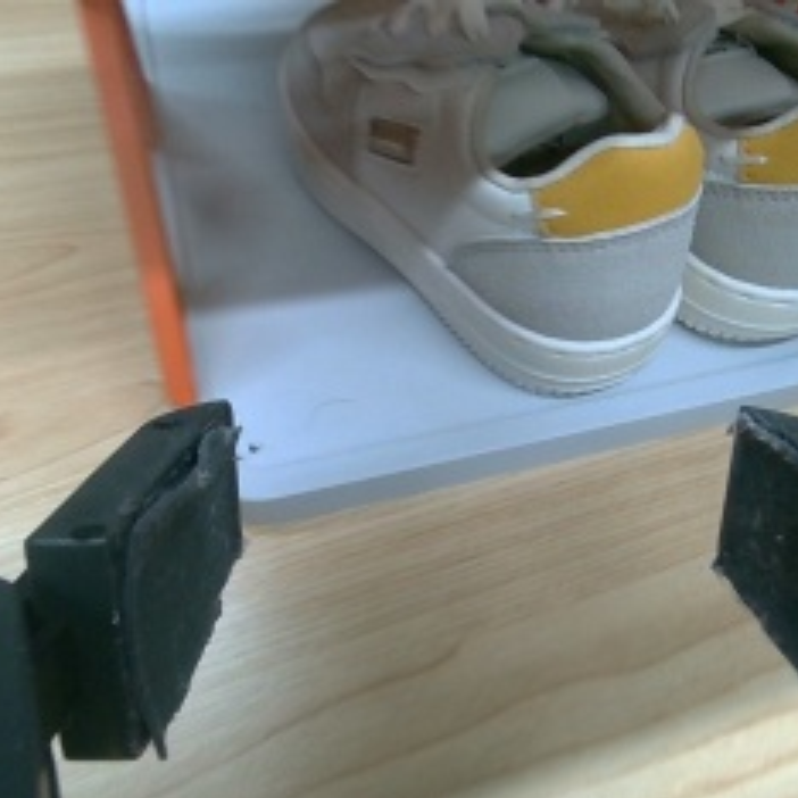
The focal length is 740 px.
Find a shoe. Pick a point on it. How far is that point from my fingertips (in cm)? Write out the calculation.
Where the fingertips would meet: at (472, 458), depth ~ 11.4 cm
Shoe: at (496, 158), depth ~ 17.7 cm
Ahead = object depth - fingertip depth = 17.7 - 11.4 = 6.3 cm
Right of the fingertips ~ 1.1 cm
Down from the fingertips ~ -6.8 cm
Total distance = sqrt(ahead**2 + right**2 + down**2) = sqrt(6.3**2 + 1.1**2 + (-6.8)**2) = 9.3 cm
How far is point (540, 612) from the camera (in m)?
0.179
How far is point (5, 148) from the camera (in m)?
0.259
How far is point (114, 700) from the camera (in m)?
0.069
